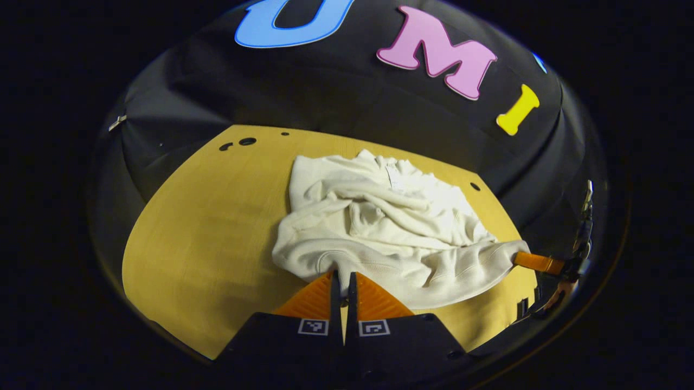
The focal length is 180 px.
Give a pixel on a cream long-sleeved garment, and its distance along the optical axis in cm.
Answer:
(379, 216), 28.1 cm

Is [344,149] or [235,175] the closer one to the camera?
[235,175]

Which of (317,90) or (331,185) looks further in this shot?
(317,90)

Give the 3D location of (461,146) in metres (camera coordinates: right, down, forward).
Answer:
(0.443, -0.225, 0.527)

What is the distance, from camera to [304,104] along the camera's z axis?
0.44m

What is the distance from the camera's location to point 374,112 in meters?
0.46

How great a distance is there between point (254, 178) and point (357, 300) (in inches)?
13.81

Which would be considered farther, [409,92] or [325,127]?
[325,127]

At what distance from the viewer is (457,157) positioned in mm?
582

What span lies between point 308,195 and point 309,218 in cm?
5.6

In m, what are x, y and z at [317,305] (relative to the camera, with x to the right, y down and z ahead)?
(-0.017, 0.074, 0.085)

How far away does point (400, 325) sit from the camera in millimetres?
59

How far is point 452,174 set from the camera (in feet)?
1.83

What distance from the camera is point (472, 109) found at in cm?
37.9

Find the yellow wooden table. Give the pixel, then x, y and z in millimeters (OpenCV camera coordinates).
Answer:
(206,216), at (-258, 39, 242)

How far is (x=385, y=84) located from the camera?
0.37 metres

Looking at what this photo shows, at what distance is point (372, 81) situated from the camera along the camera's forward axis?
363 millimetres

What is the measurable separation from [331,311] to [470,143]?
0.71 m

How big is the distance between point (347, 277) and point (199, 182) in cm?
41.1
